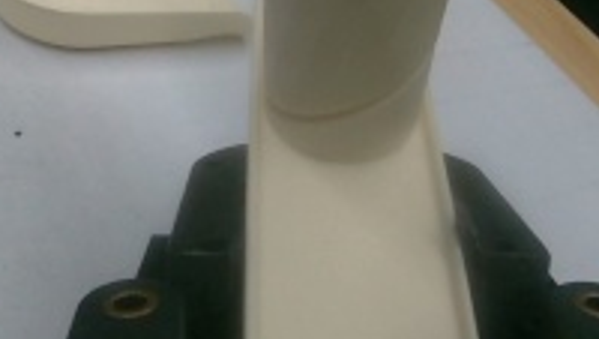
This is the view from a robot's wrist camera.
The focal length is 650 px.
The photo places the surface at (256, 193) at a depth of 0.091 m.
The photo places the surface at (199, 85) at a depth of 0.252 m.
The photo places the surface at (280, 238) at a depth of 0.086 m.
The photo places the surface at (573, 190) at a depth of 0.283 m.
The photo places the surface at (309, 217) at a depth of 0.088 m.
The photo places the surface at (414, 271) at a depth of 0.083 m.
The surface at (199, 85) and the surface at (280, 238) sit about 0.175 m from each other.
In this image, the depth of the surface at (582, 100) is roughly 0.337 m.
